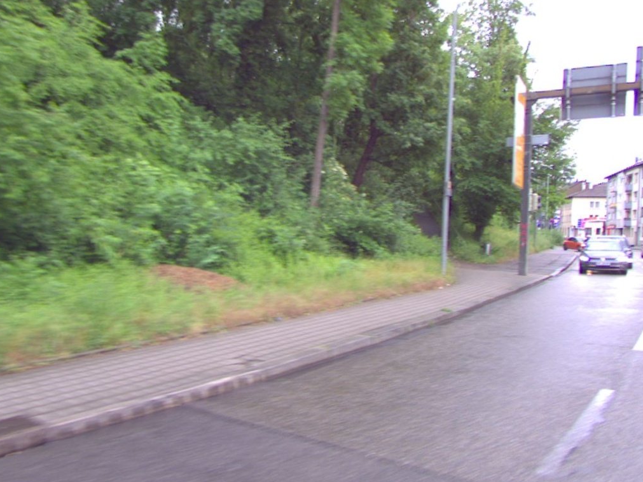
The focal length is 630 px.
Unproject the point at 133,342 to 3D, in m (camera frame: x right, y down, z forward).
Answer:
(-2.19, 1.15, 7.16)

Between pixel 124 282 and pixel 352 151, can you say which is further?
pixel 352 151

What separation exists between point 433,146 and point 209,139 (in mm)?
11182

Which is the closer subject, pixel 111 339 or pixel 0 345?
pixel 0 345

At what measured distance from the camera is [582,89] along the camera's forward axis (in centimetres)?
2403

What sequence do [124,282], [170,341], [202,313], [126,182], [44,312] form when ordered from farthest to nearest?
[126,182], [124,282], [202,313], [170,341], [44,312]

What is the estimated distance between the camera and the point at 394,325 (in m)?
10.1

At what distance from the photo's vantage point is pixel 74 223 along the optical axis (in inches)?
425

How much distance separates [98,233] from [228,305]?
323 centimetres

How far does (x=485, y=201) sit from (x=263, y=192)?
1845 centimetres

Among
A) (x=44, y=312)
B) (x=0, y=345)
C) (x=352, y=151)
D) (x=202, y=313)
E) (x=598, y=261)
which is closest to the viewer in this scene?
(x=0, y=345)

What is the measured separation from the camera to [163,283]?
32.7ft

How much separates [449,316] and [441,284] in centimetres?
468

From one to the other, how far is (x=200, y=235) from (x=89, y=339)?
613 centimetres

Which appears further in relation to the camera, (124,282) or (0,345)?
(124,282)

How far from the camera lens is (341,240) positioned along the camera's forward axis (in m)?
19.6

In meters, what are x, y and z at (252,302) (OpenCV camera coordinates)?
(-1.12, 0.96, 10.12)

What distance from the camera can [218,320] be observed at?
27.8 ft

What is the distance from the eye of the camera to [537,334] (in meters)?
10.5

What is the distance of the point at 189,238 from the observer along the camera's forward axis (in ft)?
41.2

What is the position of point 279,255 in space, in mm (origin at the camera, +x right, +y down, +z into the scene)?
(-1043, 351, 15387)

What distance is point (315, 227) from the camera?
18.9 metres

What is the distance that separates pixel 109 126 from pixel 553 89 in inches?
657
